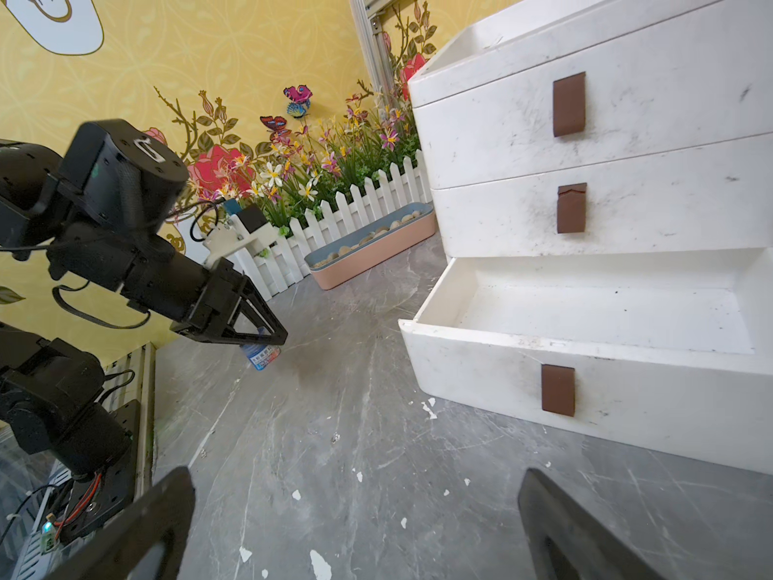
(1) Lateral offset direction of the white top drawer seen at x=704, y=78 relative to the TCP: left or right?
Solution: For the white top drawer seen at x=704, y=78, it's right.
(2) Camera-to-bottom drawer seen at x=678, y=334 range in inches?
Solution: Looks like 11.4 inches.
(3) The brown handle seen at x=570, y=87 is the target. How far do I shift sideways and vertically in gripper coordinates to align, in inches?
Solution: To line the gripper up with the brown handle seen at x=570, y=87 in its own frame, it should move 6.0 inches right and 4.2 inches up.
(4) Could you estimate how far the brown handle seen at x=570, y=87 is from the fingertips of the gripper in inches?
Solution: I'd put it at 11.0 inches.
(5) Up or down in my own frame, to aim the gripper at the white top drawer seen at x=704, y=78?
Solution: In the gripper's own frame, the vertical direction toward the white top drawer seen at x=704, y=78 is up.
